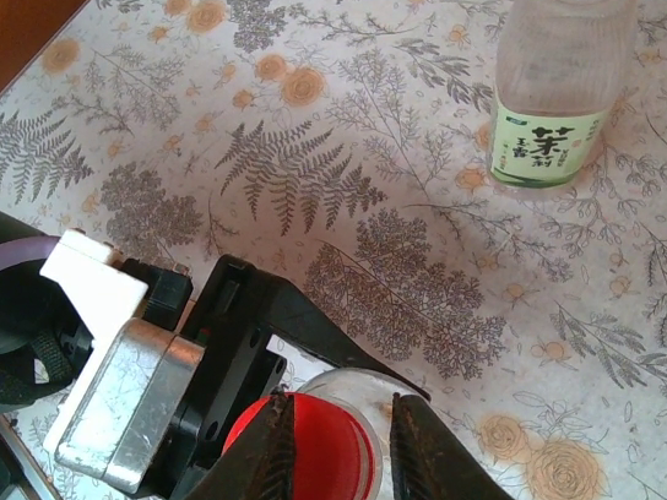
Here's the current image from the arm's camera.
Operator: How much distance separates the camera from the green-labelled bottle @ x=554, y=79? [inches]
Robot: Depth: 8.8 inches.
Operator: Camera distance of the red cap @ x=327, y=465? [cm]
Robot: 9.7 centimetres, roughly.
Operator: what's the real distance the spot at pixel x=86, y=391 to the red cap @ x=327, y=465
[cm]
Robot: Roughly 7.3 centimetres.
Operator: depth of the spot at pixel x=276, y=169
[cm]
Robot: I'd say 41.2 centimetres.
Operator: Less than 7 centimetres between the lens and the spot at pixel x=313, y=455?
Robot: Nope
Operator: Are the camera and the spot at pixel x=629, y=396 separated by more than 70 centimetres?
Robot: Nope
